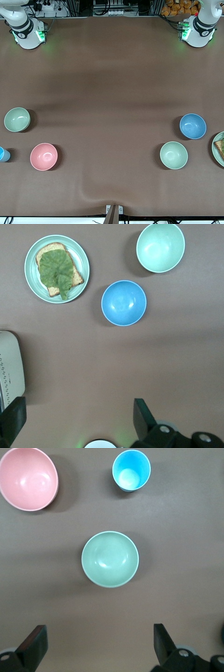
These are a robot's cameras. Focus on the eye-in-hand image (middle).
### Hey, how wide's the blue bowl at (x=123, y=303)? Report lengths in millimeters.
About 136 millimeters.

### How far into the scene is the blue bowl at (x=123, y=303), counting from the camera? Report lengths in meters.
0.582 meters or so.

